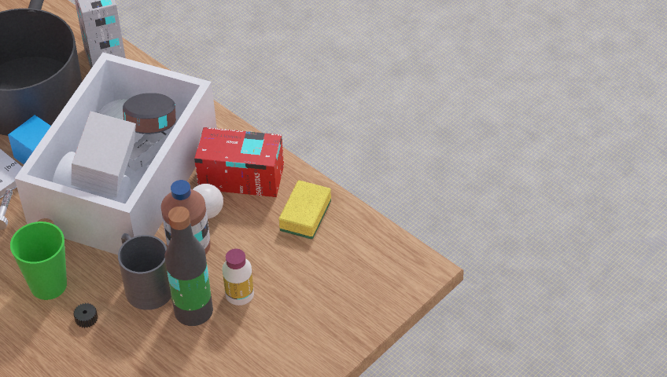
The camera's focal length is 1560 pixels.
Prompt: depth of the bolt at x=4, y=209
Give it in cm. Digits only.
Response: 252

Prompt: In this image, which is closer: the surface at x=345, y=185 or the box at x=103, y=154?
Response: box at x=103, y=154

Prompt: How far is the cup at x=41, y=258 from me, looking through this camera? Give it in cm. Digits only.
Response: 244

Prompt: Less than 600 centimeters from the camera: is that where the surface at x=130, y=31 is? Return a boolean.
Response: true

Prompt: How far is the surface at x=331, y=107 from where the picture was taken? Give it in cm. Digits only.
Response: 365

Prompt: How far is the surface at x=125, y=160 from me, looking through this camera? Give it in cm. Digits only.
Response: 244

